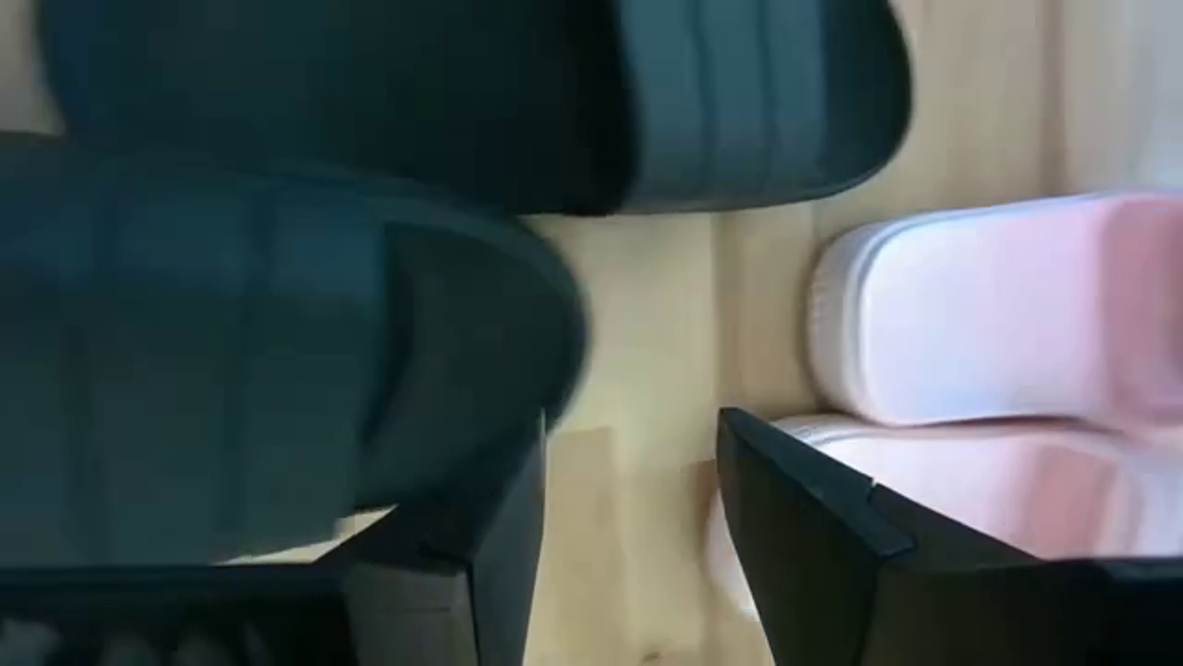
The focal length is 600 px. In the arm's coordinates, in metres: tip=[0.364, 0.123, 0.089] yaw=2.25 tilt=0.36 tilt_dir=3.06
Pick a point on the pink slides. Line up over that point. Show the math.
Pink slides: at (997, 317)
Where the gripper would land: (574, 381)
Error right in the picture ≈ 0.173 m
Error up in the picture ≈ 0.012 m
Picture right, in the arm's axes = (cos(yaw), sin(yaw)) = (cos(2.25), sin(2.25)) = (-0.628, 0.778)
Picture up, in the arm's axes = (-sin(yaw), cos(yaw)) = (-0.778, -0.628)
Move = error right * picture right + error up * picture up = 0.173 * (-0.628, 0.778) + 0.012 * (-0.778, -0.628) = (-0.118, 0.127) m
Goal = tip + move = (0.364, 0.123) + (-0.118, 0.127) = (0.246, 0.250) m
Distance to move = sqrt((-0.118)^2 + 0.127^2) = 0.173 m
Lined up already (within 0.02 m)? 0.173 >= 0.02, so no
